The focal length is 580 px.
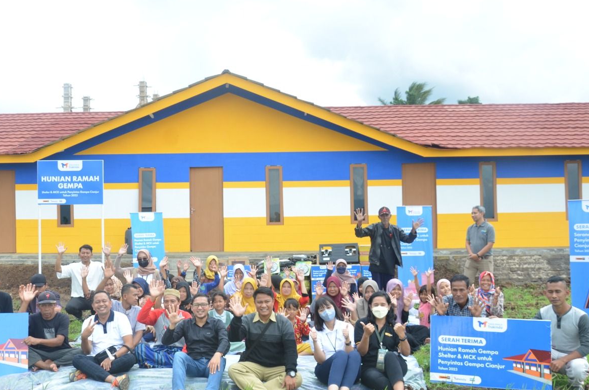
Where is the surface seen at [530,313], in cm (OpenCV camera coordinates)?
(425, 215, 1091)

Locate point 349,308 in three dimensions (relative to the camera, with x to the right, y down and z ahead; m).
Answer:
(0.67, 1.39, 7.22)

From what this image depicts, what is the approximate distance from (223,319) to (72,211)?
9216mm

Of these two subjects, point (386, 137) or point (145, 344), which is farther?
point (386, 137)

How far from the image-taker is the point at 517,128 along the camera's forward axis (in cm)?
1713

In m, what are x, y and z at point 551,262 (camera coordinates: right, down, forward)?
(6.41, 1.70, 15.13)

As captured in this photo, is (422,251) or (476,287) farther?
(422,251)

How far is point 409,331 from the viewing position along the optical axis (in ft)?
28.4

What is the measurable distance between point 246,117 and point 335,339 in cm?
931

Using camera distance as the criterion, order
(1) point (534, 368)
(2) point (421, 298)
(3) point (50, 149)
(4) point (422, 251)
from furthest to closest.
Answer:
(3) point (50, 149), (4) point (422, 251), (2) point (421, 298), (1) point (534, 368)

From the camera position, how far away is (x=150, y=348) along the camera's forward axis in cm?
758

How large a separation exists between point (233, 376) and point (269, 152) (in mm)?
9793

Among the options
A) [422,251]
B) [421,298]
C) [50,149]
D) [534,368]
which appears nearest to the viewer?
[534,368]

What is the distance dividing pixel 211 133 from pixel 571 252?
361 inches

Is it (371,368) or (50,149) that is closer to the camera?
(371,368)

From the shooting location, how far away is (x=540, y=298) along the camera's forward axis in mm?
12560

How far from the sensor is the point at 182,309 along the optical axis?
8.72 m

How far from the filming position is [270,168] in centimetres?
1582

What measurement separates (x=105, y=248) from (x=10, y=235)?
7.05 metres

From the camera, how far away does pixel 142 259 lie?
1082 centimetres

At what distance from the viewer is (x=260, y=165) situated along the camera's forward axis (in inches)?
620

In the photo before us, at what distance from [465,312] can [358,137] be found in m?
8.77

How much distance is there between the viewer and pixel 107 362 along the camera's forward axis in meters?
6.90
